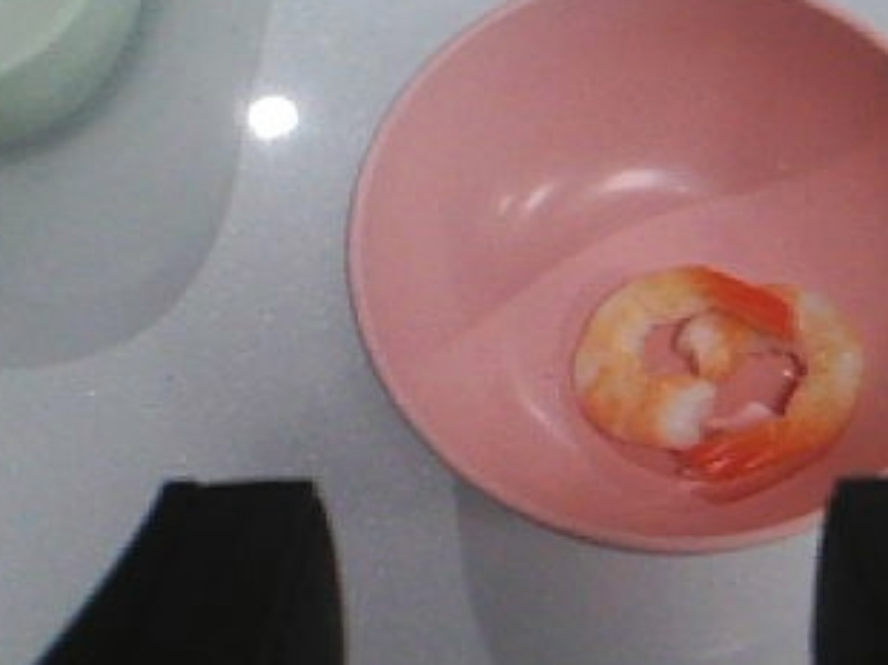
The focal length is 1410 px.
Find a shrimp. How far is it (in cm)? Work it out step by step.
Position in the image: (645, 408)
Endpoints: (602, 431), (731, 277)
Apparent span = √((731 - 602)² + (431 - 277)²) = 201 px
Actual span ≈ 4.7 cm
Depth = focal length · actual span / apparent span = 1410 · 4.7 / 201 = 33.0 cm
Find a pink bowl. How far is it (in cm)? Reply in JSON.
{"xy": [631, 121], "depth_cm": 34.2}
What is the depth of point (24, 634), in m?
0.32
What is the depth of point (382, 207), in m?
0.30
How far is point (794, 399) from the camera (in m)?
0.32
